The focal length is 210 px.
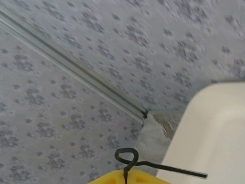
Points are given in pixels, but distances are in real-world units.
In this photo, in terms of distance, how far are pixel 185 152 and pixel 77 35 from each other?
12.57 inches

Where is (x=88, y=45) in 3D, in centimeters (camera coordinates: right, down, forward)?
(-7.5, -10.1, 45.7)

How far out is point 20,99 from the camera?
495mm

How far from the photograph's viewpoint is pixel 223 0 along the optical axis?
22.8cm

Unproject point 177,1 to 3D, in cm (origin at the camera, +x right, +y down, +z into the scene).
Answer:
(6.8, -11.1, 25.7)

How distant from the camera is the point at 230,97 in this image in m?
0.35

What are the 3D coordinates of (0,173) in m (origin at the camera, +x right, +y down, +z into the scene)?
(-0.279, 0.185, 0.457)

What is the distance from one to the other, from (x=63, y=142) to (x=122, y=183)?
497mm

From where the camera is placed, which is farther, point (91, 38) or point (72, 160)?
point (72, 160)

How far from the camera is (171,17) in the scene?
28.2cm

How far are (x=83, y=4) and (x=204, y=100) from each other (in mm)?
269

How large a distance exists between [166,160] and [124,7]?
0.841ft

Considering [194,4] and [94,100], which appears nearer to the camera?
[194,4]

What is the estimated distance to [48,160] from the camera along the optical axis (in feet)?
1.68

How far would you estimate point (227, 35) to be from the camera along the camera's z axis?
26.5cm

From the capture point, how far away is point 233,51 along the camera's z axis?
283mm

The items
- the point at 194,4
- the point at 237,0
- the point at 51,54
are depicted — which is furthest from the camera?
the point at 51,54

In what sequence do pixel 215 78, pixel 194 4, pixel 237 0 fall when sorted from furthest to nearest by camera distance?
pixel 215 78 → pixel 194 4 → pixel 237 0

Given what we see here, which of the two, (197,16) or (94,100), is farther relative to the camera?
(94,100)

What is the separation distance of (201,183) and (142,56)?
255mm

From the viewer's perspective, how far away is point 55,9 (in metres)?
0.39

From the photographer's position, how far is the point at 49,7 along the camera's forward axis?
15.55 inches

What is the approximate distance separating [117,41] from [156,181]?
1.119 feet
